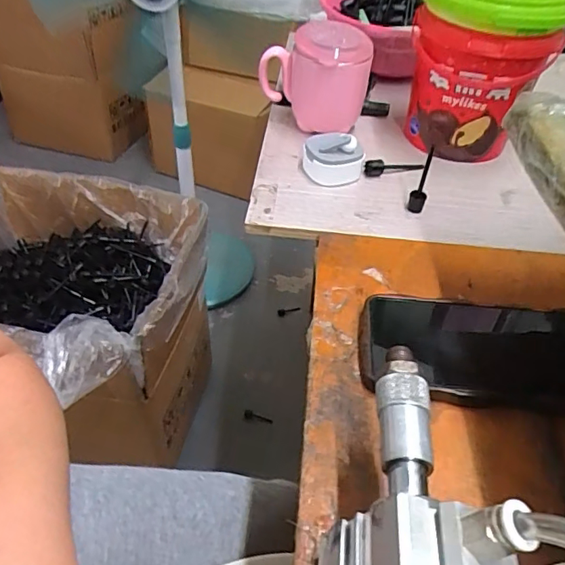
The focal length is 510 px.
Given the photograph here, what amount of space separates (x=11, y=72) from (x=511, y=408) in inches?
75.70

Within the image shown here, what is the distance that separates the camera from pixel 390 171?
1.633 feet

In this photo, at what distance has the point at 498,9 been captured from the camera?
413 millimetres

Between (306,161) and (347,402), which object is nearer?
(347,402)

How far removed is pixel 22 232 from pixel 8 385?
2.858 feet

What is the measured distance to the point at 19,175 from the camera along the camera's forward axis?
3.094 feet

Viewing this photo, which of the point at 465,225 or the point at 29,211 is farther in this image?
the point at 29,211

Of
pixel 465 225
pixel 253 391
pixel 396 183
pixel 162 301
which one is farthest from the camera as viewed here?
pixel 253 391

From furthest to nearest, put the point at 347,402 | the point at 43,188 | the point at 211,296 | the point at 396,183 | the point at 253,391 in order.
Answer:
the point at 211,296, the point at 253,391, the point at 43,188, the point at 396,183, the point at 347,402

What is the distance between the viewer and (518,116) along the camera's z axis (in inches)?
12.19

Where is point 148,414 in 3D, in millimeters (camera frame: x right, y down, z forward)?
(-216, 214, 817)

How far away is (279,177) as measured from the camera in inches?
19.24

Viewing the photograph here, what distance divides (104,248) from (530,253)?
0.725m

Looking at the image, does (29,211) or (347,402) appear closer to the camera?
(347,402)

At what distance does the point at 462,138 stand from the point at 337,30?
16.3 cm

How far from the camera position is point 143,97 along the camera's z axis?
1638 mm

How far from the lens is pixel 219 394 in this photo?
1.154 meters

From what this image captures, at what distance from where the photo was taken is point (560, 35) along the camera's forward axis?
44.5 centimetres

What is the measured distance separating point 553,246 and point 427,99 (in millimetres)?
189

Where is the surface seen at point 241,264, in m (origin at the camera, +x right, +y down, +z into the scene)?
(-0.114, -0.050, 1.403)

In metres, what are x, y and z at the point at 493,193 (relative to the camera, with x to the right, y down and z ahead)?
(0.200, -0.085, 0.483)

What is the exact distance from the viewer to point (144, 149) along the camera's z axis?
5.812ft

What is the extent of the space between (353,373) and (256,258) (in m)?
1.164
